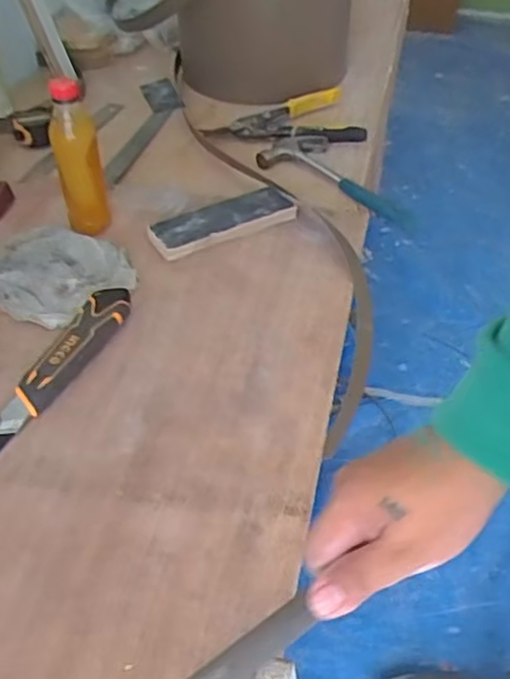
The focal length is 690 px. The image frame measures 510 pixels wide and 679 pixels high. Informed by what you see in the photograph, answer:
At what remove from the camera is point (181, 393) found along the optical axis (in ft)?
2.131

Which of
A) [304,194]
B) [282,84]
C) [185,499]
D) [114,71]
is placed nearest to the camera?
[185,499]

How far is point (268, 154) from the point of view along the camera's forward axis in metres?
0.981

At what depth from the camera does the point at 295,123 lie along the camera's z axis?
40.56 inches

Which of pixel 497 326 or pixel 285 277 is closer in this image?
pixel 497 326

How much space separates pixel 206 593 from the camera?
0.510m

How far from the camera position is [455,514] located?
13.94 inches

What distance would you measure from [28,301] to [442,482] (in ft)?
1.729

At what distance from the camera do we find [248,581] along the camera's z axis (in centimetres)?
51.3

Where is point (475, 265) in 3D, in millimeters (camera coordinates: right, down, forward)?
(582, -194, 1804)

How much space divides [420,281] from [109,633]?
4.630 feet

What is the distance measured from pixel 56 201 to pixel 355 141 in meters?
0.427

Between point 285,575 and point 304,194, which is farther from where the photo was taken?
point 304,194

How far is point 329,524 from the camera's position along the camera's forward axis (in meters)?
0.374

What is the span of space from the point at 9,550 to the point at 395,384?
3.586 feet

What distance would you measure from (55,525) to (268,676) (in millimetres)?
255

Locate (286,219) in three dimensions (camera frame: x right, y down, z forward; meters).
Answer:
(0.039, -0.148, 0.855)

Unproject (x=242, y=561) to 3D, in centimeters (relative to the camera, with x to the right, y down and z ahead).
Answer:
(-0.9, 17.1, 52.5)

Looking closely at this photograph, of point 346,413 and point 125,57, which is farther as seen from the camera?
point 125,57

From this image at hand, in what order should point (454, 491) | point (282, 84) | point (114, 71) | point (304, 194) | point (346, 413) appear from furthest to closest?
point (282, 84) > point (114, 71) > point (304, 194) > point (346, 413) > point (454, 491)

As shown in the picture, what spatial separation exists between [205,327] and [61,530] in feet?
0.859

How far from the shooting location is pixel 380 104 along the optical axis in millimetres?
1069

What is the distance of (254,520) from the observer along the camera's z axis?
1.809 ft
